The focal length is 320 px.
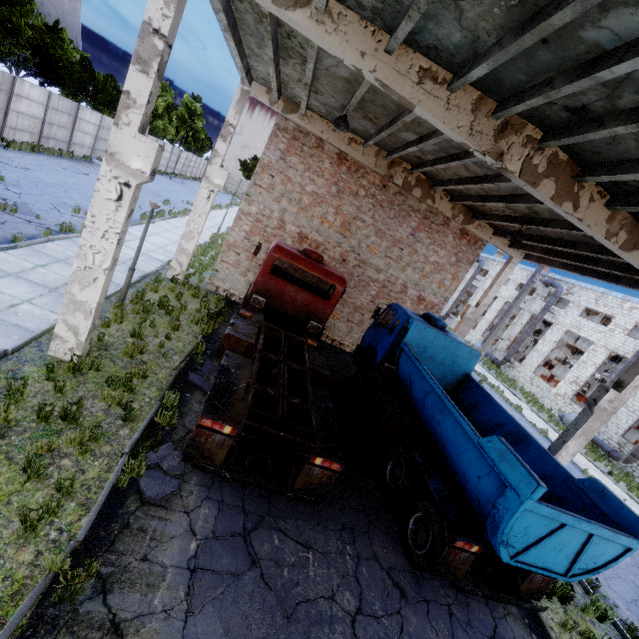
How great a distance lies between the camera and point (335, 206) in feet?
44.6

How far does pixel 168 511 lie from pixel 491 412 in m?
8.49

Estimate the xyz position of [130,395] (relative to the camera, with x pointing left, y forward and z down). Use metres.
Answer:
(4.05, 6.84, 1.64)

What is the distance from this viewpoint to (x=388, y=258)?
14.6 m

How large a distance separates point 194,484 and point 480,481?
524 cm

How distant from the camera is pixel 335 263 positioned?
14.5 metres

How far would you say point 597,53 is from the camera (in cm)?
394

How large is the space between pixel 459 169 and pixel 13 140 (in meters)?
25.3

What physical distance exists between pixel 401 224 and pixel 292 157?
5.42 m

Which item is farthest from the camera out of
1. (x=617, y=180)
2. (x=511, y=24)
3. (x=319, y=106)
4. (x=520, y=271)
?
(x=520, y=271)

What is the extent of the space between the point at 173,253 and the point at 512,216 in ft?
49.6

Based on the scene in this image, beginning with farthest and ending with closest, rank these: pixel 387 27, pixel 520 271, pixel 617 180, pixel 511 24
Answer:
pixel 520 271
pixel 617 180
pixel 387 27
pixel 511 24

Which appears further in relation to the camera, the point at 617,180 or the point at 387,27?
the point at 617,180

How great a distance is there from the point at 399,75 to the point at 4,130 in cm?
2451

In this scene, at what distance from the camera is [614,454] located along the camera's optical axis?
21938mm

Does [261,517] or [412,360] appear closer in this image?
[261,517]

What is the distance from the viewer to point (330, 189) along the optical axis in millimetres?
13336

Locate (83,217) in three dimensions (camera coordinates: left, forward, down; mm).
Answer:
(10664, 14430, -4622)

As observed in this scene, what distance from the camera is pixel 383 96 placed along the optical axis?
25.6 ft

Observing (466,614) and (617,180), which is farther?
(466,614)

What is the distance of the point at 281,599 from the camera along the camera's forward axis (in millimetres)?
4820

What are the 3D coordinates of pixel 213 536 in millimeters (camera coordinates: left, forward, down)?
(1712, 5145, 3497)

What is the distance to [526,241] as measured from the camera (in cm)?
1181
